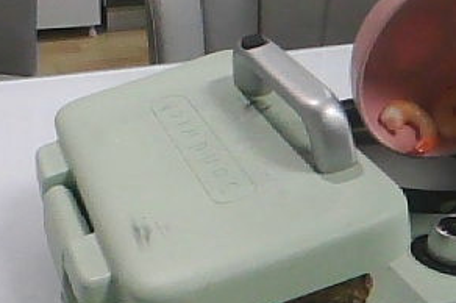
1. how far is the shrimp at (x=405, y=119) from the pink bowl at (x=425, y=47) in real life
(A) 2 centimetres
(B) 5 centimetres
B
2. Next: overall length of the shrimp at (x=405, y=119).
(A) 4 centimetres
(B) 7 centimetres
(C) 2 centimetres
(D) 13 centimetres
A
